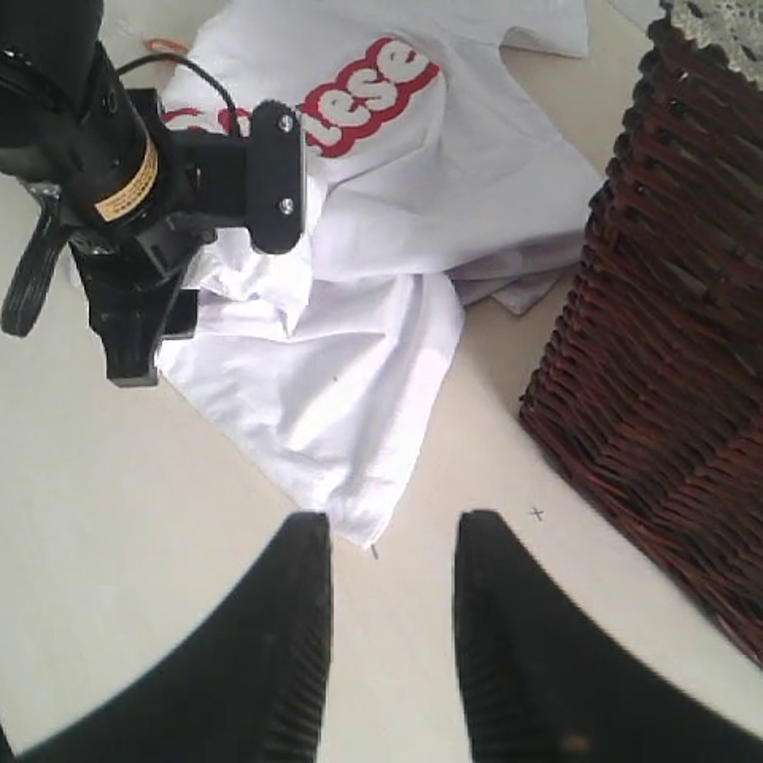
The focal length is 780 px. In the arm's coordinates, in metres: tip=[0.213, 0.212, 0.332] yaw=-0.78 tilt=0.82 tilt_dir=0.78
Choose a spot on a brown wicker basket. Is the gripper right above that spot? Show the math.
Brown wicker basket: at (714, 396)
Where the gripper would land: (364, 695)
Gap right in the image ~ 0.148 m
Gap up in the image ~ 0.114 m
Image right, in the arm's axes = (cos(yaw), sin(yaw)) = (cos(-0.78), sin(-0.78)) = (0.711, -0.703)
Image up, in the arm's axes = (-sin(yaw), cos(yaw)) = (0.703, 0.711)
Move = gap right * image right + gap up * image up = 0.148 * (0.711, -0.703) + 0.114 * (0.703, 0.711) = (0.185, -0.023) m
New position = tip + move = (0.213, 0.212) + (0.185, -0.023) = (0.398, 0.189) m
Length of the move = sqrt(0.185**2 + (-0.023)**2) = 0.186 m
Lined up (within 0.02 m)? 0.186 >= 0.02, so no
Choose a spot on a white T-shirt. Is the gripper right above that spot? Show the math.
White T-shirt: at (318, 353)
Where the gripper would land: (364, 695)
Gap right in the image ~ -0.036 m
Gap up in the image ~ 0.212 m
Image right, in the arm's axes = (cos(yaw), sin(yaw)) = (cos(-0.78), sin(-0.78)) = (0.711, -0.703)
Image up, in the arm's axes = (-sin(yaw), cos(yaw)) = (0.703, 0.711)
Move = gap right * image right + gap up * image up = -0.036 * (0.711, -0.703) + 0.212 * (0.703, 0.711) = (0.123, 0.176) m
New position = tip + move = (0.213, 0.212) + (0.123, 0.176) = (0.336, 0.388) m
Length of the move = sqrt(0.123**2 + 0.176**2) = 0.215 m
Lined up (within 0.02 m)? 0.215 >= 0.02, so no
